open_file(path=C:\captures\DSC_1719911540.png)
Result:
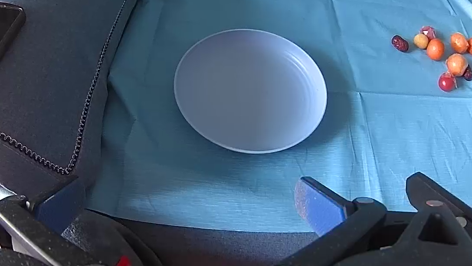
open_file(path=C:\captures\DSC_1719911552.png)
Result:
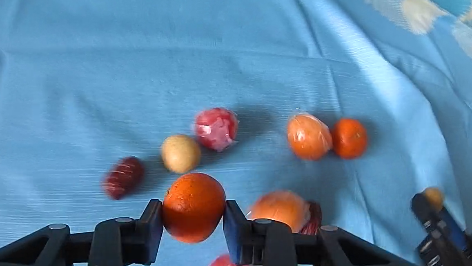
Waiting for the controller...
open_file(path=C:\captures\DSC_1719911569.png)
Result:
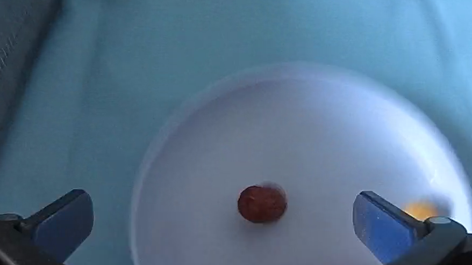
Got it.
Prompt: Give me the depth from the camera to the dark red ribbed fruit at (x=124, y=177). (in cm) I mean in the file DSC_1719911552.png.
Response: approximately 20 cm

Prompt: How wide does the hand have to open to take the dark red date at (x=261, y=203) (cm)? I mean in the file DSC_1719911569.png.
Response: approximately 3 cm

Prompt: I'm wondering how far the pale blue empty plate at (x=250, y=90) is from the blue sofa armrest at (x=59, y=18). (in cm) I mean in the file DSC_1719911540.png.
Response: approximately 26 cm

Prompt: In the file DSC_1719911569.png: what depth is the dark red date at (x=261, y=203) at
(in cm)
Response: approximately 21 cm

